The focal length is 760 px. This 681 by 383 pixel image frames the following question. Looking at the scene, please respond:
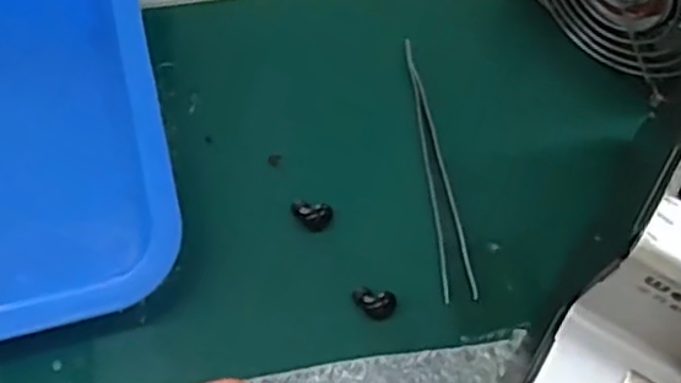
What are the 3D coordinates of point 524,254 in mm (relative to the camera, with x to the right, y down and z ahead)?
(90, 31, 375)

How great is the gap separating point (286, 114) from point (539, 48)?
0.477ft

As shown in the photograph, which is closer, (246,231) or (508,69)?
(246,231)

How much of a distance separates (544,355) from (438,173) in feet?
0.42

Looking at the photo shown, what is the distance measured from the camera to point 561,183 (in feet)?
1.28

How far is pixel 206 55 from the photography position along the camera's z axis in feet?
1.39

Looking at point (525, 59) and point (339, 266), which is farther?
point (525, 59)

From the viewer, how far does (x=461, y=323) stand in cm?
36.5

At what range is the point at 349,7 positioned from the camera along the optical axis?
444mm

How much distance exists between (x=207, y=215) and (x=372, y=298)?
93 millimetres

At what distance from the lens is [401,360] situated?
1.157ft

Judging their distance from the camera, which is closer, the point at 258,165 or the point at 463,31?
the point at 258,165

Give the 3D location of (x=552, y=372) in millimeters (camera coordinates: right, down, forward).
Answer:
(77, 66, 278)

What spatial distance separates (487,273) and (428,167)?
6.0 cm

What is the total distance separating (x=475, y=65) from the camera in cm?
43.0

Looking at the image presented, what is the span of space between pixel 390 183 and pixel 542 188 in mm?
78

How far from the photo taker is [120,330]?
363 millimetres

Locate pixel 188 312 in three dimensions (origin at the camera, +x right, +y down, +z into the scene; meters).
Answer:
(-0.074, 0.059, 0.371)

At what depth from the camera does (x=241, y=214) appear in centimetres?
38.2

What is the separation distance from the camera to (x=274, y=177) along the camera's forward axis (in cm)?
39.3

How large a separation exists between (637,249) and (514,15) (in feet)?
0.78
